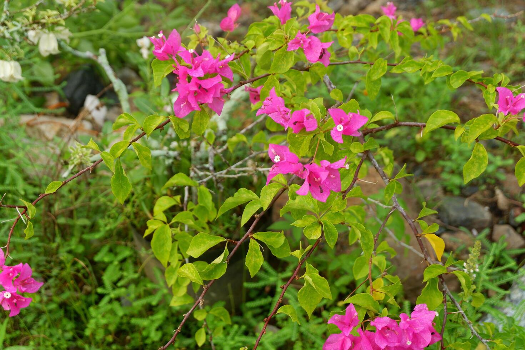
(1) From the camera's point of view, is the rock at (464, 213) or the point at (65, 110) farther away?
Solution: Farther: the point at (65, 110)
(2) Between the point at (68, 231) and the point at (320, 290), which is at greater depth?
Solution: The point at (68, 231) is farther.
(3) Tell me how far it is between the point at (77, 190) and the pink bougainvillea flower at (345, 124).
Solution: Approximately 0.77 metres.
